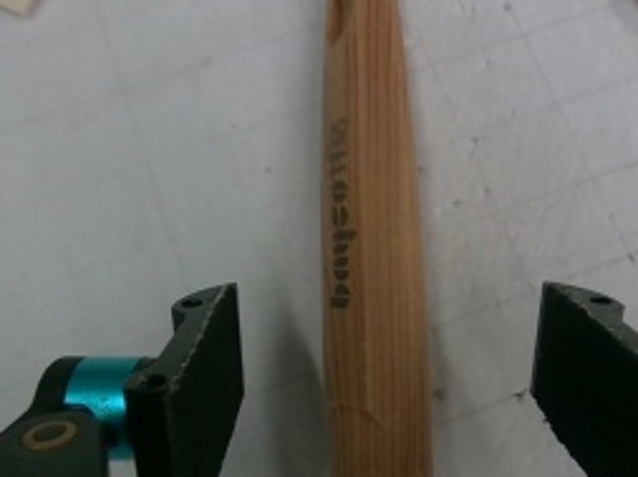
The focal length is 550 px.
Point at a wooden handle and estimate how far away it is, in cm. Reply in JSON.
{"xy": [371, 230], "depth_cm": 10.6}
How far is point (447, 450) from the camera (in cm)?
11.6
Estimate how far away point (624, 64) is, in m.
0.13
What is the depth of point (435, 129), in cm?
12.8
